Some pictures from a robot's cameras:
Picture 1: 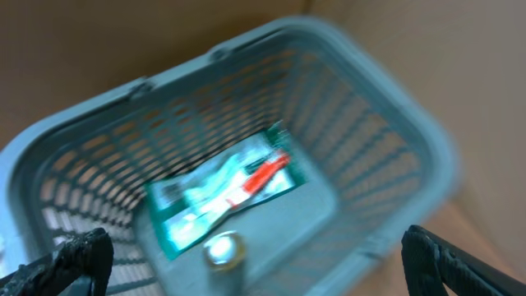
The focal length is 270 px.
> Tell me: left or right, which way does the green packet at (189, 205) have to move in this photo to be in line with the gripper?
right
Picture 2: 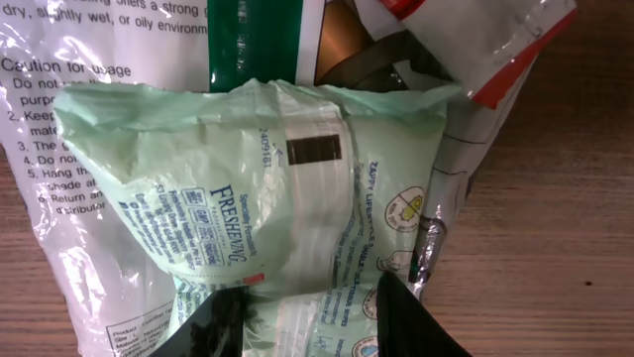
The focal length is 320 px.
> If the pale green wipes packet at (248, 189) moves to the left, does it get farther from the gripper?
yes
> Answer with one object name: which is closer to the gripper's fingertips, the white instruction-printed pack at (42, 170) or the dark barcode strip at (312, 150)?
the dark barcode strip
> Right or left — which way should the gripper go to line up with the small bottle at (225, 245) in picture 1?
left
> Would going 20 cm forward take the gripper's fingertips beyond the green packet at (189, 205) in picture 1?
no
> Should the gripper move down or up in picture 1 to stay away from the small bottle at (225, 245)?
up
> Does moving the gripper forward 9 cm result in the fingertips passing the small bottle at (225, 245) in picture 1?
no
